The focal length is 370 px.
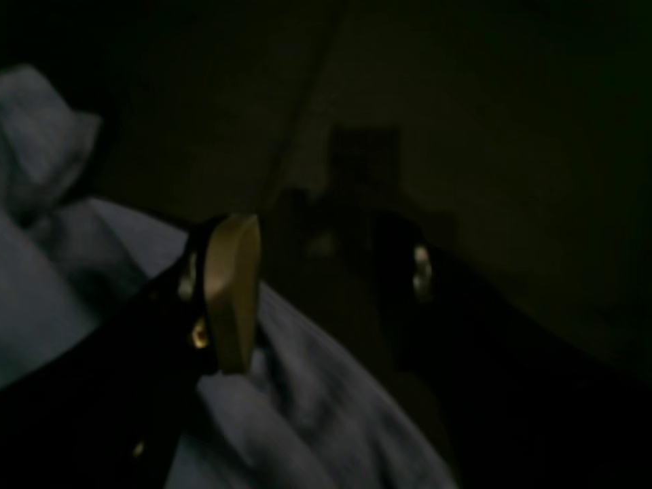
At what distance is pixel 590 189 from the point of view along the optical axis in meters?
0.212

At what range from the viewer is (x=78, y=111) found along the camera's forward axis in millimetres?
172

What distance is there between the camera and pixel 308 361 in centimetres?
17.7

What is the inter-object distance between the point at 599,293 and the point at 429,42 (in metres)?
0.164

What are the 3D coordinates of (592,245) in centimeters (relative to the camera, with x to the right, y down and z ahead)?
(14.6, 0.1, 20.9)

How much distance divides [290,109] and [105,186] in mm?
97

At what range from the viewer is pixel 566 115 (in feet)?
0.700

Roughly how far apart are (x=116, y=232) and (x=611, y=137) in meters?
0.264

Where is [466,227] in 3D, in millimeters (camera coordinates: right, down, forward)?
(73, -9, 198)

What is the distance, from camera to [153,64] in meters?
0.178

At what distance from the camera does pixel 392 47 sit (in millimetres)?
198

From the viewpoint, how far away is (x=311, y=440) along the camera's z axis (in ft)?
0.578

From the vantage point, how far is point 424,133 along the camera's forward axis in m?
0.198

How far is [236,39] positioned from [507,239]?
0.571 ft

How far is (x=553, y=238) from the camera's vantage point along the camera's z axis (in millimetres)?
206

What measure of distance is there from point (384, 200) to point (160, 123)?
116 millimetres

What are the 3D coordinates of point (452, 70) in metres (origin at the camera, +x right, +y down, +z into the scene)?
(0.068, -0.094, 0.203)

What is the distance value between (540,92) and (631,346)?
14.8cm
